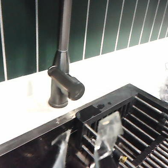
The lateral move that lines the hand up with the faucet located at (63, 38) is 68 mm left.
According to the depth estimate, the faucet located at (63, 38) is 406 mm from the camera.
